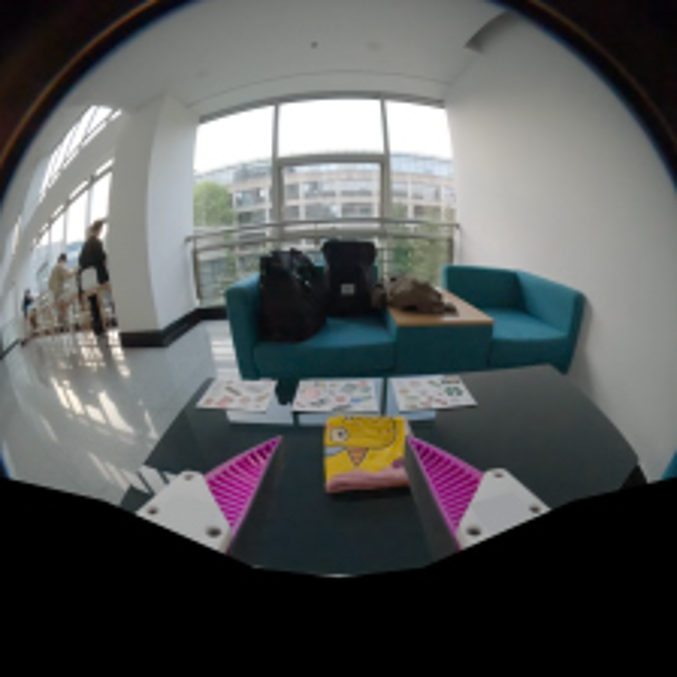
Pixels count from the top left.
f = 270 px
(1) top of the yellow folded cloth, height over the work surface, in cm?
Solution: 3.4 centimetres
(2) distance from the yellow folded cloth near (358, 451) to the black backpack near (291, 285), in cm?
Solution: 73.7 centimetres
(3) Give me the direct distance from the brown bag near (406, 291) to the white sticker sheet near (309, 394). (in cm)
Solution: 66.2 centimetres
